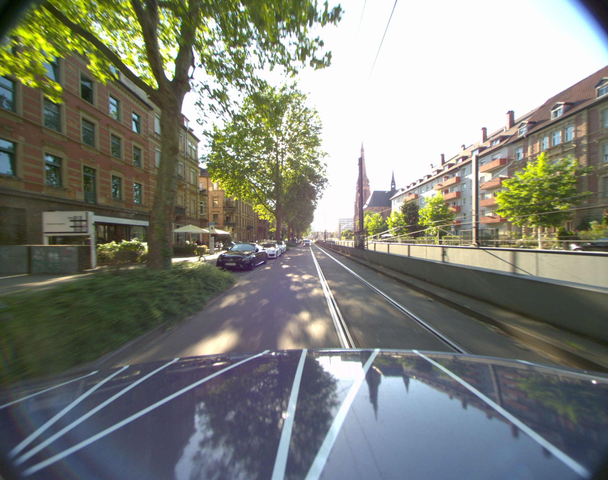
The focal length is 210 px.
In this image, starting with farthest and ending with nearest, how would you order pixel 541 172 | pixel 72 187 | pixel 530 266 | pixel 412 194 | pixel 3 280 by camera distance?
pixel 412 194 > pixel 541 172 > pixel 72 187 > pixel 530 266 > pixel 3 280

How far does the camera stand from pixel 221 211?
45.6 meters

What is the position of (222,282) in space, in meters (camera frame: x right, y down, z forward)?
(-2.62, 1.27, 6.75)

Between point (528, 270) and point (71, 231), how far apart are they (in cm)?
2256

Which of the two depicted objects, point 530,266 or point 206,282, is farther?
point 530,266

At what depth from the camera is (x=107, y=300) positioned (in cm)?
363

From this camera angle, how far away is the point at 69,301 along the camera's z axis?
3360 mm

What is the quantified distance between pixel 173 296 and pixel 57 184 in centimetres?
1754

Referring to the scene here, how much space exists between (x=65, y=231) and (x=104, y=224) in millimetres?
8279

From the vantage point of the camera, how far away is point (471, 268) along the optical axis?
49.2 ft

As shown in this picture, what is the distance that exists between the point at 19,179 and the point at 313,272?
56.9 ft

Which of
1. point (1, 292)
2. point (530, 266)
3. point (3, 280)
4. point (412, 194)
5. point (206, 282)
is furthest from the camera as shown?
point (412, 194)

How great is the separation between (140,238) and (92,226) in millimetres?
12641

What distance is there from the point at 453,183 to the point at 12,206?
5685 centimetres

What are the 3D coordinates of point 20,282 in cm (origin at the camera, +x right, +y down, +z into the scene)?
(-1114, 156, 834)

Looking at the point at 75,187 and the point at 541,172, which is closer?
the point at 75,187

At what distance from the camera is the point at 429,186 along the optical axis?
176 feet

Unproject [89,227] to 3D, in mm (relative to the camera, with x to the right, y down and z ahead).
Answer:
(-10034, -681, 9936)

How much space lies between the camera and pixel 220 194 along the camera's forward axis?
45537 mm

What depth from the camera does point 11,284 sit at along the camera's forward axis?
26.1 ft

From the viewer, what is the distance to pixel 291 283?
8.15 metres

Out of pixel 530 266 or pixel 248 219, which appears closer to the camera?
pixel 530 266

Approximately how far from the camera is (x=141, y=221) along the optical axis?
2010 centimetres
